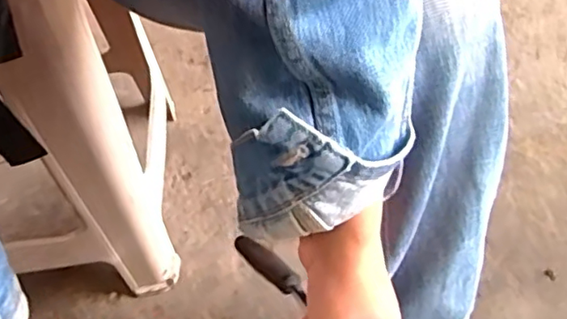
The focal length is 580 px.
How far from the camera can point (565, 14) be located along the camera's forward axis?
45.59 inches

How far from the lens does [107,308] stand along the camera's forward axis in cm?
74.3

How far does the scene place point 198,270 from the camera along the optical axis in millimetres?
781

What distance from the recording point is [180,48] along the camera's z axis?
1.09 meters

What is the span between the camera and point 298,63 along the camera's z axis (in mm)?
294

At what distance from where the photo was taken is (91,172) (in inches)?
24.18

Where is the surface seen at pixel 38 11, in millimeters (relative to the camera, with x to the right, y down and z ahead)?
(-212, -129, 509)

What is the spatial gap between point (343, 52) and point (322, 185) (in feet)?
0.23

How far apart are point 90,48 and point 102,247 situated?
0.780 ft

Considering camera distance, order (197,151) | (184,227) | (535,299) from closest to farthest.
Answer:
1. (535,299)
2. (184,227)
3. (197,151)

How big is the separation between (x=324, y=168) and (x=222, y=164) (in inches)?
24.27

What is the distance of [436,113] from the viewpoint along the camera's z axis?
37.6 cm

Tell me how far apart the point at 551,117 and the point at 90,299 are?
753 millimetres

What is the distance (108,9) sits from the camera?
0.75m

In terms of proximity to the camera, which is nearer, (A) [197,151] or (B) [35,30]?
(B) [35,30]

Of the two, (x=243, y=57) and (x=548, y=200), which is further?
(x=548, y=200)

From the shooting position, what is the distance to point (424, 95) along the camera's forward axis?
0.37 metres

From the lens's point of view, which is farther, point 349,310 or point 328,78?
point 349,310

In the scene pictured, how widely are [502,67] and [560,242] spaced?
0.52m

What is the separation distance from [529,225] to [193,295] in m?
0.46

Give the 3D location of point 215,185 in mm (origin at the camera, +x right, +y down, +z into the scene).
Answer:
(-100, 37, 874)

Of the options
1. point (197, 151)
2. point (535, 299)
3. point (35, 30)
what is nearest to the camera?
point (35, 30)

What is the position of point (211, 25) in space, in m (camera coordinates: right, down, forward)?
(-0.042, -0.078, 0.337)
